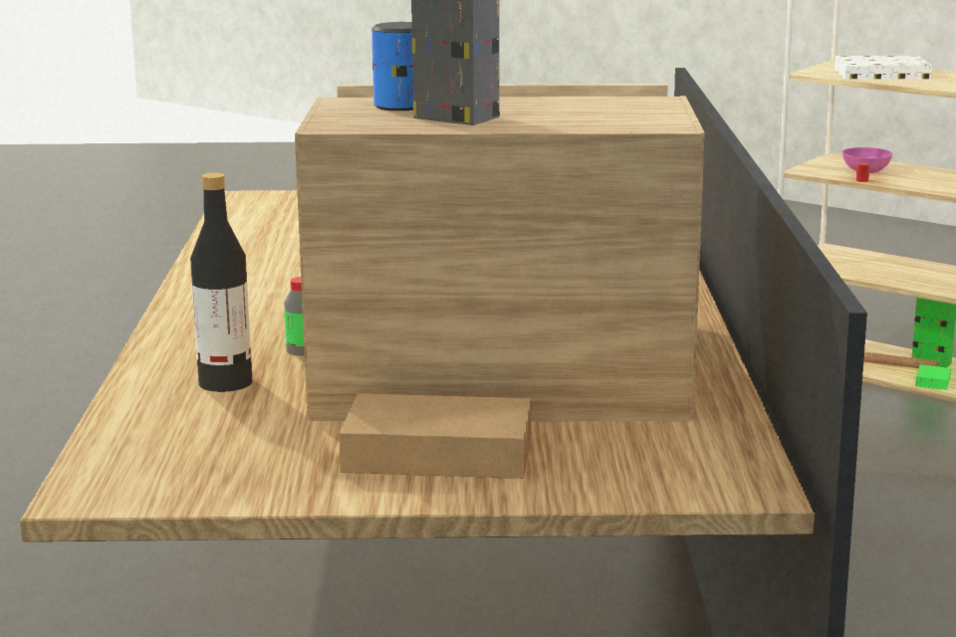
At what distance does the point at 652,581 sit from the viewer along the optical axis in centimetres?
304.2

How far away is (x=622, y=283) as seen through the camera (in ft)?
6.868

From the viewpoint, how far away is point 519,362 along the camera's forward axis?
6.993 feet

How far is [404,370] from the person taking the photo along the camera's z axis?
213.9cm

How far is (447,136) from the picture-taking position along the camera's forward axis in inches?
80.23

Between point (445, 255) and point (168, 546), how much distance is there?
1.353m

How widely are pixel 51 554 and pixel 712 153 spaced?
148.8cm

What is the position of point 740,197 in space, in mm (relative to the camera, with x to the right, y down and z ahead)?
(407, -188, 2520)

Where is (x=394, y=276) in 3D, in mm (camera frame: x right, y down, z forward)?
(-107, -55, 2098)

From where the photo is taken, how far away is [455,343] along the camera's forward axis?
2.125m

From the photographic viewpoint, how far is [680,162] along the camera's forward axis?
2041 millimetres

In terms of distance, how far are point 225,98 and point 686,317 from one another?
5.487m

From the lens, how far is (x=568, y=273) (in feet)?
6.860

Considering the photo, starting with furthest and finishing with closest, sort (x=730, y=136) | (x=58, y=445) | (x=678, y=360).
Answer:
(x=58, y=445), (x=730, y=136), (x=678, y=360)

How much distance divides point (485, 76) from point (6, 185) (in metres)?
4.330

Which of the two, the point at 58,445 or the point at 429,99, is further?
the point at 58,445

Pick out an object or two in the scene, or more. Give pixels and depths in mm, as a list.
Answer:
- can (392, 66): 2156 mm

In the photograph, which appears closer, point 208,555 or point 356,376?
point 356,376
